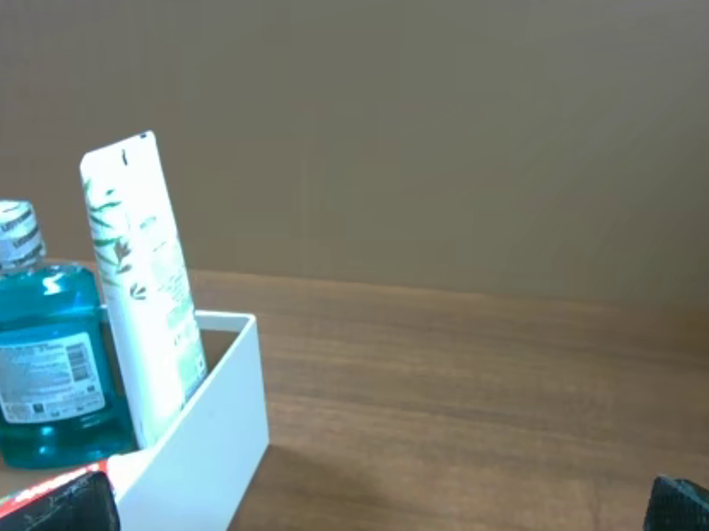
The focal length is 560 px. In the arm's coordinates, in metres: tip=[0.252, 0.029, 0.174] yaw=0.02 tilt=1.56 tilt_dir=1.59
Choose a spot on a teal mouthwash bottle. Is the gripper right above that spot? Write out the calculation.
Teal mouthwash bottle: pixel (21, 302)
Going straight down, the gripper lands: below the image
Error right in the image ≈ -0.214 m
Error up in the image ≈ 0.212 m
Image right, in the arm's axes = (cos(yaw), sin(yaw)) = (cos(0.02), sin(0.02)) = (1.000, 0.020)
Image up, in the arm's axes = (-sin(yaw), cos(yaw)) = (-0.020, 1.000)
Move = error right * image right + error up * image up = -0.214 * (1.000, 0.020) + 0.212 * (-0.020, 1.000) = (-0.218, 0.208) m
Goal = tip + move = (0.252, 0.029) + (-0.218, 0.208) = (0.034, 0.237) m
Length of the move = sqrt((-0.218)^2 + 0.208^2) = 0.301 m
Lined up (within 0.02 m)? 0.301 >= 0.02, so no
